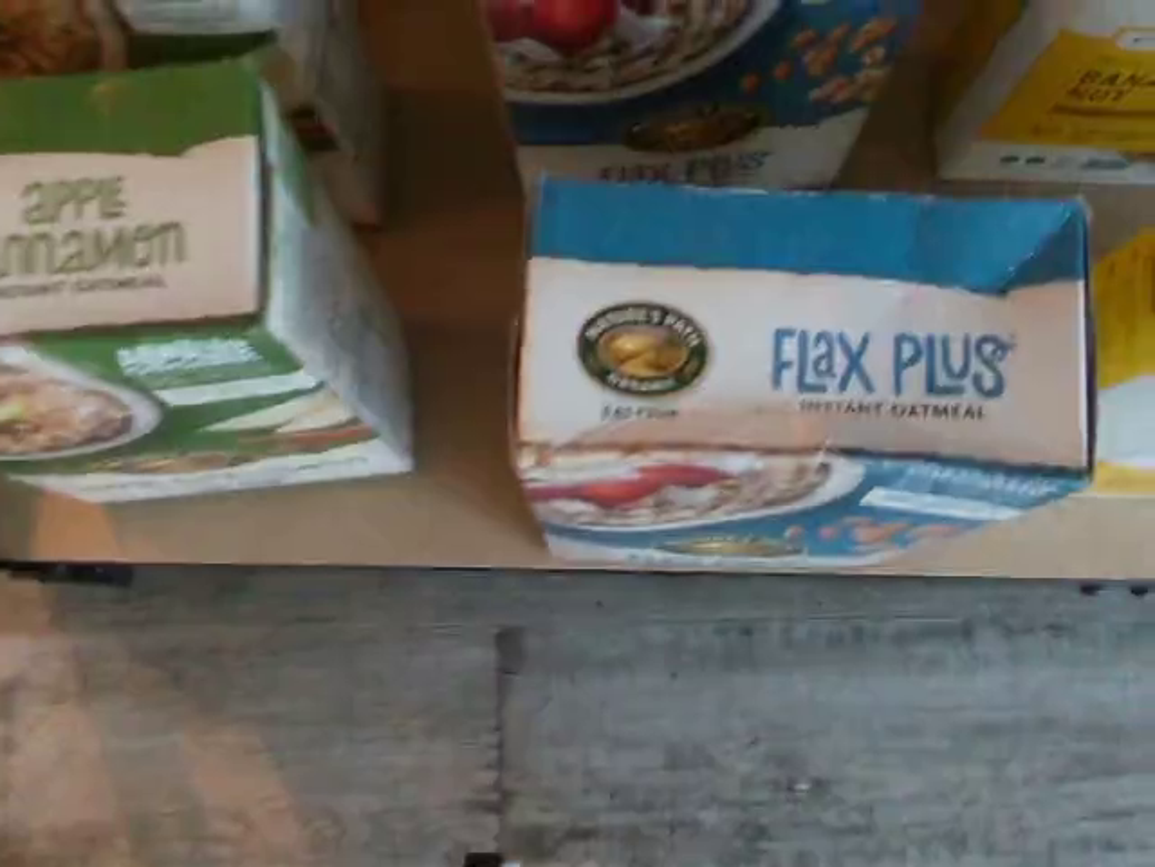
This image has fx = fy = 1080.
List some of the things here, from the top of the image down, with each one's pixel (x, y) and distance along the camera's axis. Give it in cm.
yellow oatmeal box: [1056, 91]; 36.9 cm
blue flax oatmeal box: [699, 93]; 34.7 cm
green oatmeal box: [184, 309]; 23.5 cm
blue flax oatmeal box: [708, 378]; 23.9 cm

